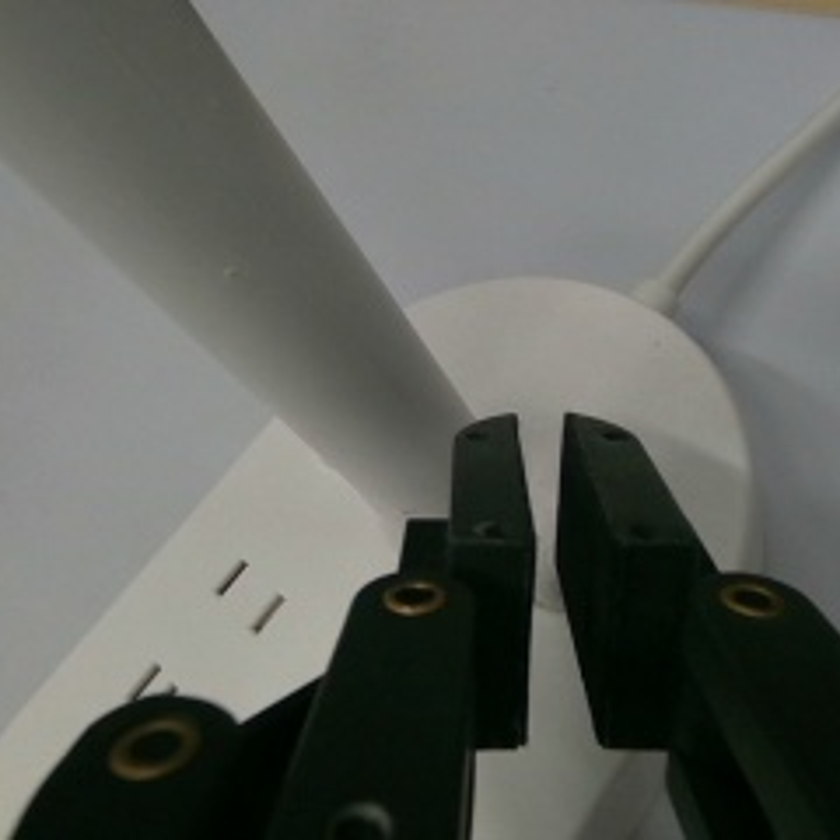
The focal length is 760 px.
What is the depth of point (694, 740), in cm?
6.8
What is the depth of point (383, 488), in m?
0.097
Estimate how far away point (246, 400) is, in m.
0.215
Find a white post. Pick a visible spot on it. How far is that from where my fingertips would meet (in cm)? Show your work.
Where the fingertips would meet: at (521, 464), depth ≈ 11.2 cm
White post: at (92, 85), depth ≈ 6.1 cm
Ahead = object depth - fingertip depth = 6.1 - 11.2 = -5.1 cm
Right of the fingertips ≈ -3.9 cm
Down from the fingertips ≈ -3.4 cm
Total distance = √(ahead² + right² + down²) = √((-5.1)² + (-3.9)² + (-3.4)²) = 7.3 cm
